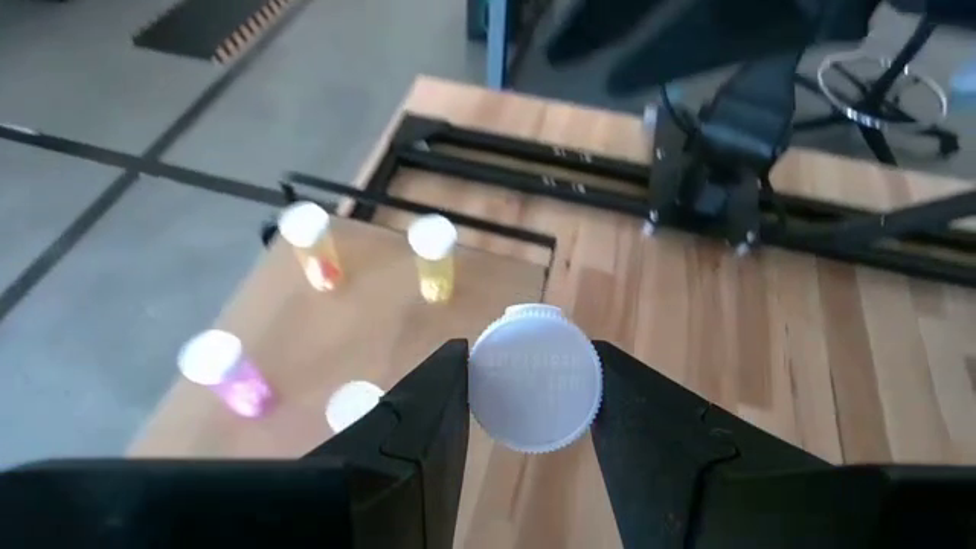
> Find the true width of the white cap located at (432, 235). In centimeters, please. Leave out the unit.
2.9
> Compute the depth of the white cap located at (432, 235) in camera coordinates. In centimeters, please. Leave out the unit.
29.0
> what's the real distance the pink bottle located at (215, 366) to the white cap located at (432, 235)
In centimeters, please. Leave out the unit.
13.2
